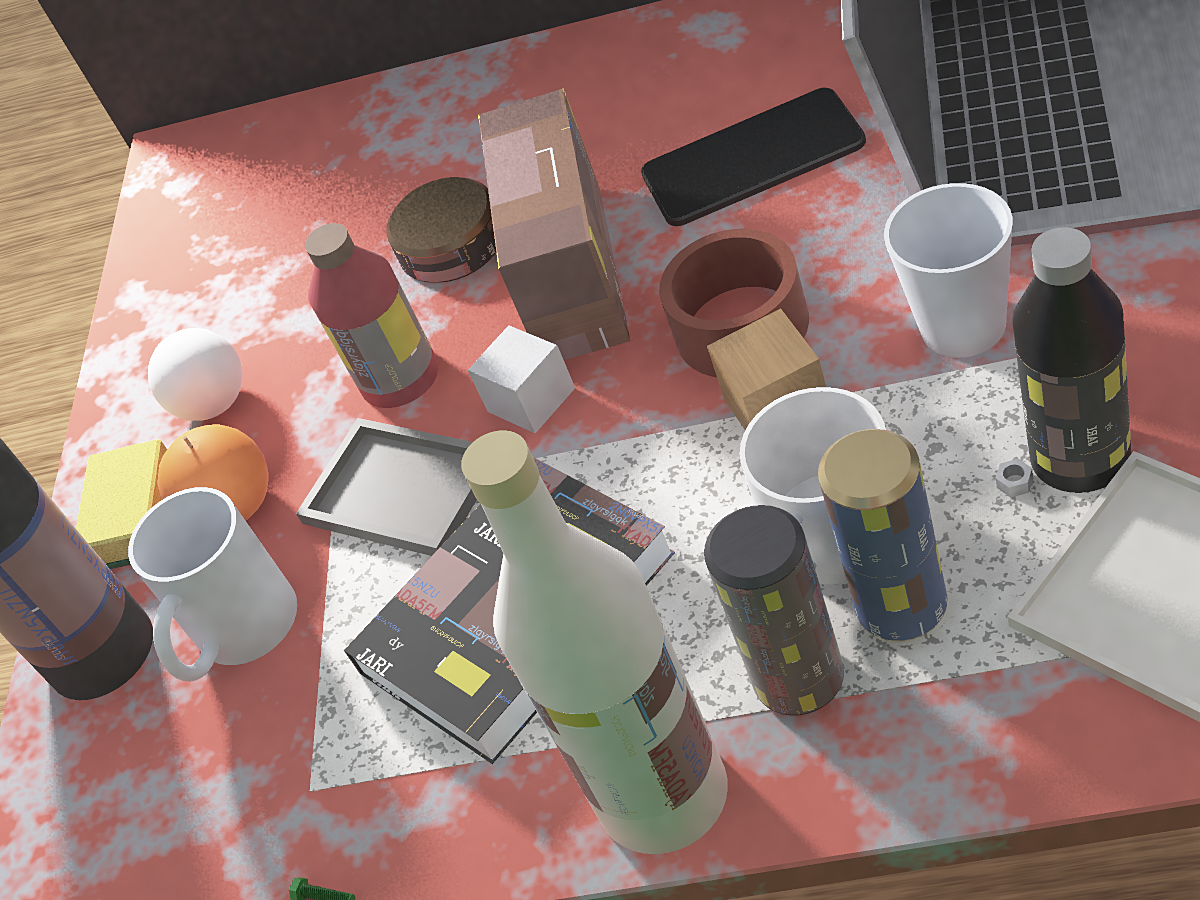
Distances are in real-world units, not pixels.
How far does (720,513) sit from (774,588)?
0.204m

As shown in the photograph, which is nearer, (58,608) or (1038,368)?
(1038,368)

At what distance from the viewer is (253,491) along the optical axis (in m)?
1.144

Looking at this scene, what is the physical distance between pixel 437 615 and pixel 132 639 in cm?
21.5

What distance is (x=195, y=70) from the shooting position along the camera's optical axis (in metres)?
1.467

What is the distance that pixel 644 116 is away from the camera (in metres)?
1.339

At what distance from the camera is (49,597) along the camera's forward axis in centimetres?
104.0

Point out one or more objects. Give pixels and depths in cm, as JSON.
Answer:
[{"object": "laptop", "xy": [1040, 104], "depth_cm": 120.7}, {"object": "mug", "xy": [217, 594], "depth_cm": 104.5}]

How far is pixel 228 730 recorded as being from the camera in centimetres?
106.5

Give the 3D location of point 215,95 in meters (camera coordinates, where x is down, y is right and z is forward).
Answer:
(-0.308, -0.334, 1.488)

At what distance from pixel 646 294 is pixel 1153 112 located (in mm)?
369

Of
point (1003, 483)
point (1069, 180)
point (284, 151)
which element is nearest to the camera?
point (1003, 483)

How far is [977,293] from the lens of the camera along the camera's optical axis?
1044mm

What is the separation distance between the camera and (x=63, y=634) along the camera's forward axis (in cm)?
106.2

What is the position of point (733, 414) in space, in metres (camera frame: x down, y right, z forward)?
(-0.023, 0.087, 1.119)

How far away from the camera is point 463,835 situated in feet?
3.190

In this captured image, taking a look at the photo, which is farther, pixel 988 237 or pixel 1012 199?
pixel 1012 199

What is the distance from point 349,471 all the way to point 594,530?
21.2 cm
